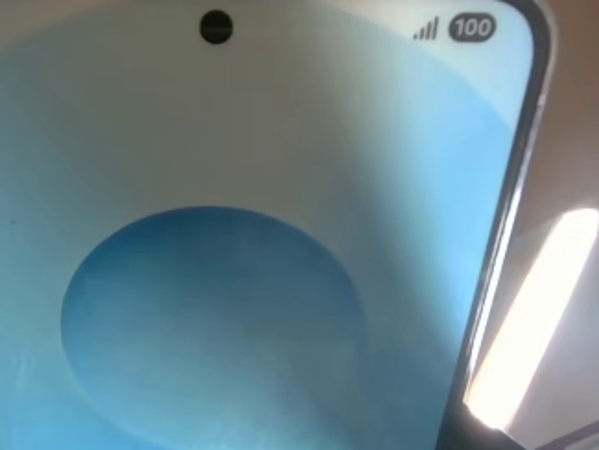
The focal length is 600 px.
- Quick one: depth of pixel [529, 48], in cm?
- I'd say 6.8 cm.
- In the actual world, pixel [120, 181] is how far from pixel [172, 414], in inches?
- Best guess: 1.5 in.
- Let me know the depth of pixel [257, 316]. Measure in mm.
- It's about 80 mm away.
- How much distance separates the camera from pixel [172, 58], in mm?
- It's about 64 mm away.
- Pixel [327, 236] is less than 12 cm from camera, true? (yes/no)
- Yes
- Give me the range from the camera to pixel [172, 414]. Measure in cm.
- Approximately 8.6 cm.
